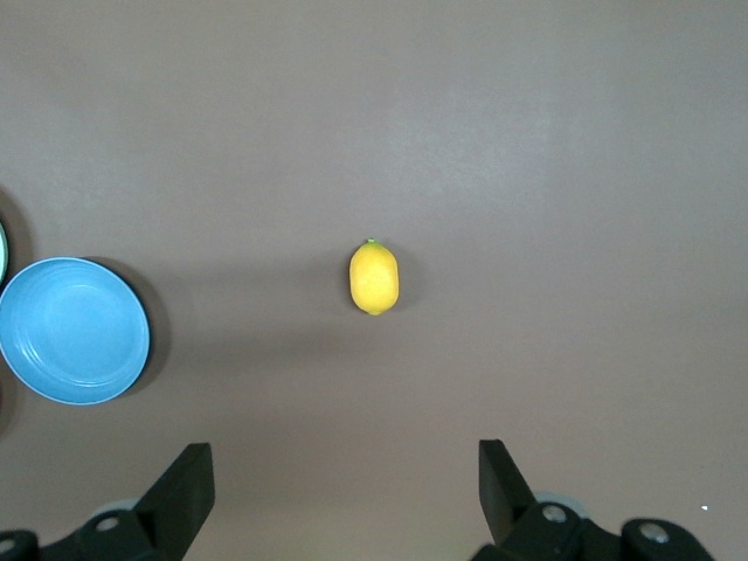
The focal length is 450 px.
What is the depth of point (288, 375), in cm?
61.6
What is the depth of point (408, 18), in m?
0.535
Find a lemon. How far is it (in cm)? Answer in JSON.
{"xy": [375, 285], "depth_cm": 53.3}
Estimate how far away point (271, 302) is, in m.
0.599
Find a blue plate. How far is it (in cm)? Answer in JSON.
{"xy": [74, 324], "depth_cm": 60.0}
